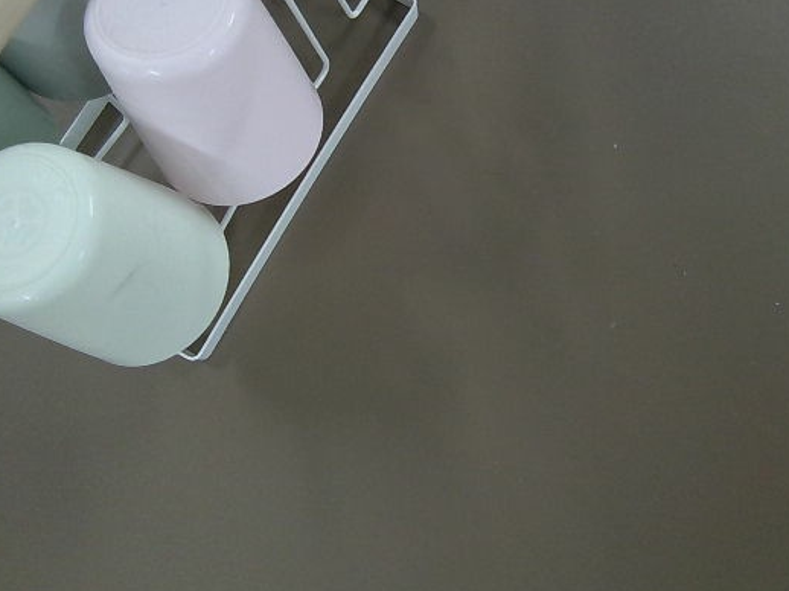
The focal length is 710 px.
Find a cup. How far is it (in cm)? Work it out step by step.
Position in the image: (221, 101)
Edge pixels: (130, 119), (277, 27)
Apparent span = sqrt((277 - 130)^2 + (119 - 27)^2) = 173 px
Real span ≈ 6.2 cm
Depth = focal length * real span / apparent span = 710 * 6.2 / 173 = 25.4 cm
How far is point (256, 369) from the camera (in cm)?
37.1
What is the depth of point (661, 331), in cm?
36.3
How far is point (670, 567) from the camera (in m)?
0.343
